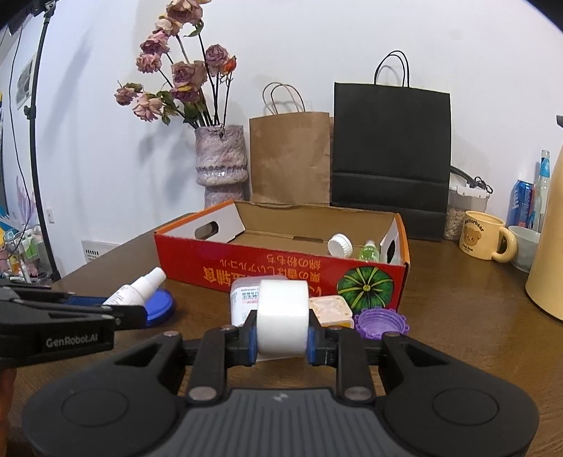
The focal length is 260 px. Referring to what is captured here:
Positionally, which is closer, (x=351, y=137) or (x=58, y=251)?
(x=351, y=137)

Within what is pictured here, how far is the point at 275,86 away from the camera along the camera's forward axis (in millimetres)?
622

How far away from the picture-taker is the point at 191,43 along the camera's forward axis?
25.07 inches

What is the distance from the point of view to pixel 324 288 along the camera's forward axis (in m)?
0.269

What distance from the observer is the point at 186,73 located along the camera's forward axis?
45.6 cm

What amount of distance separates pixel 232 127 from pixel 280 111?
13.9 centimetres

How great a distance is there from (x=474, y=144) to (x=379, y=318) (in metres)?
0.574

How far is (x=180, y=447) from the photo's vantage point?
33 millimetres

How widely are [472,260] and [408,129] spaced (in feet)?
0.944

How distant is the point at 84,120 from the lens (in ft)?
2.766

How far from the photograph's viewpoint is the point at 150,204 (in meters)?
0.850

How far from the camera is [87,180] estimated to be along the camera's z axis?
0.927 m

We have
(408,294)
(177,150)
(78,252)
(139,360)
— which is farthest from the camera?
(78,252)

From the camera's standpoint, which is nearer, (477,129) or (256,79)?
(477,129)

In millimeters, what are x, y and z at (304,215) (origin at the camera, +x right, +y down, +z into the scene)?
(44, -25, 495)

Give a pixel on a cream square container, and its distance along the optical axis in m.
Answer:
(332, 309), 0.233 m

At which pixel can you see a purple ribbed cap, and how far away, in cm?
(382,321), 22.5 cm

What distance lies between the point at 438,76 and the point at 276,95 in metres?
0.423

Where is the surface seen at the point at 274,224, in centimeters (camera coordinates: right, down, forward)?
(-1.5, -0.8, 52.4)
